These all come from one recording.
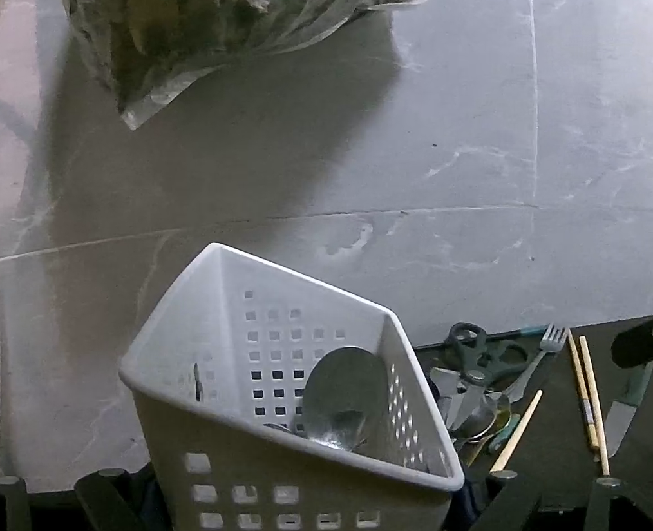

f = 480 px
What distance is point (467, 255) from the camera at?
About 45.6cm
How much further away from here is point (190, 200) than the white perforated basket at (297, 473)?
About 29.6cm
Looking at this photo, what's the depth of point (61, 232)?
About 37.5cm
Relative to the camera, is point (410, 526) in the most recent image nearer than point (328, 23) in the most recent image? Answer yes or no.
Yes
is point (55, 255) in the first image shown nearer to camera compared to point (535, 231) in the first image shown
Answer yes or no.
Yes
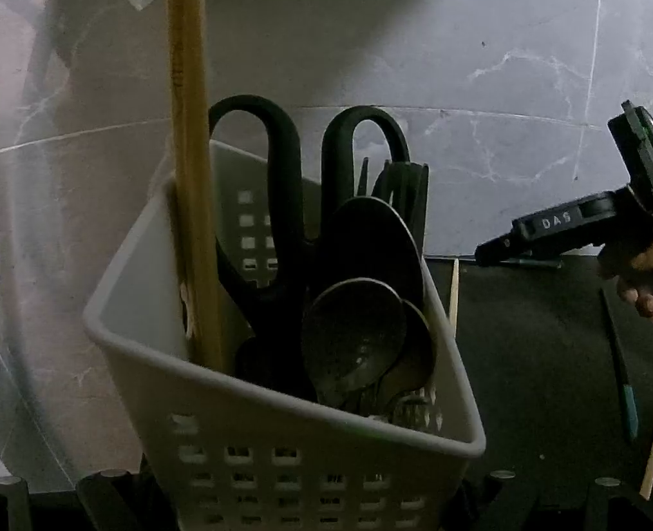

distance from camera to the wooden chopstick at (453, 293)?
About 39.0cm
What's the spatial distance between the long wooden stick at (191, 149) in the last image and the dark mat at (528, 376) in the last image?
About 28.1cm
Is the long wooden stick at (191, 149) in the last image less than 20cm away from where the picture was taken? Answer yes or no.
Yes
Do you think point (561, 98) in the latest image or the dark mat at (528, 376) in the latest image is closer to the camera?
The dark mat at (528, 376) in the latest image
